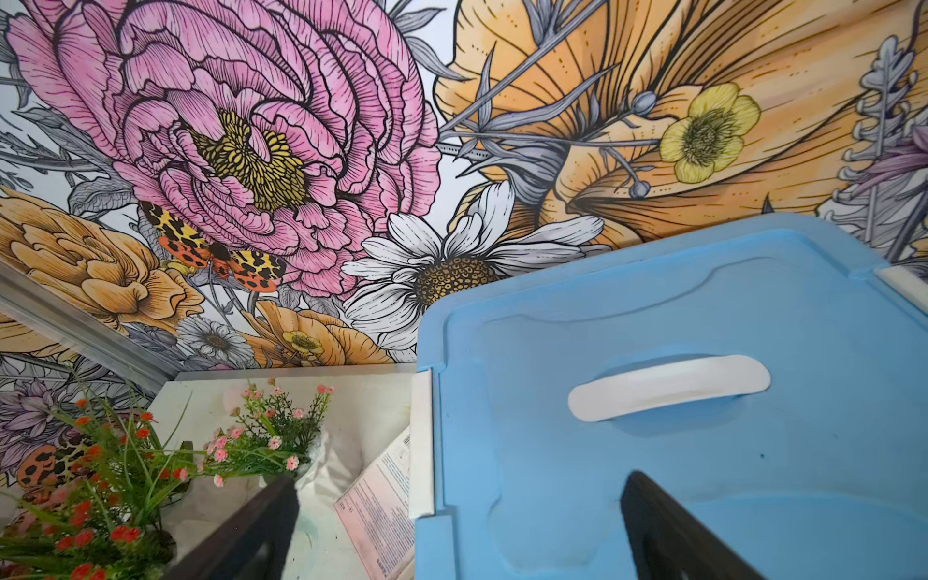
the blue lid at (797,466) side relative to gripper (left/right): right
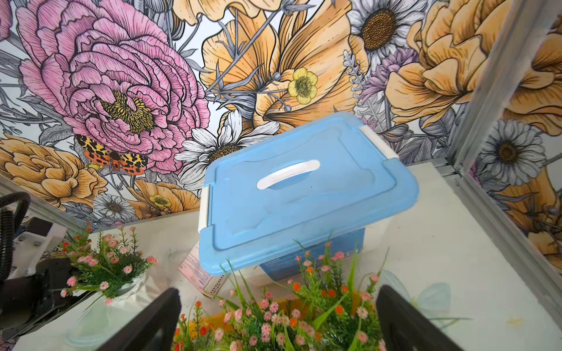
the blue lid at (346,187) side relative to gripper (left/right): right
